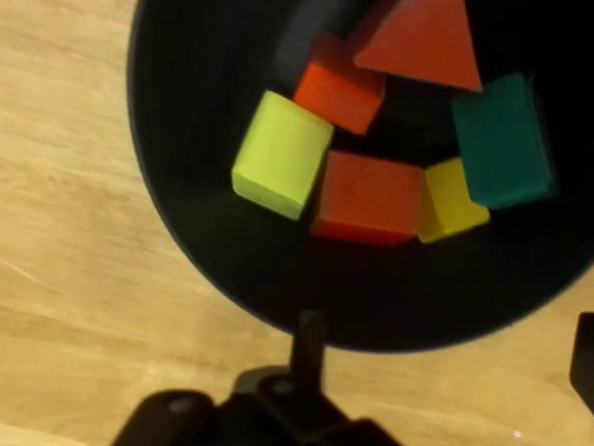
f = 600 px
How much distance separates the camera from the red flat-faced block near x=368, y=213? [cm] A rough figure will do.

~23 cm.

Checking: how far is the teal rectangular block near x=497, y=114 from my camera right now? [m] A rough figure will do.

~0.21 m.

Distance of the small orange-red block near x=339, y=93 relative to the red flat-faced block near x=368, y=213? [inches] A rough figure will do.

~2 in.

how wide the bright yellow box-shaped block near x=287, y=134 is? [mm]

~28 mm.

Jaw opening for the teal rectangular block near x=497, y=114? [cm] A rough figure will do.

~3 cm.

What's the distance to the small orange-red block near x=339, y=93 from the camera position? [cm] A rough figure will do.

~21 cm.

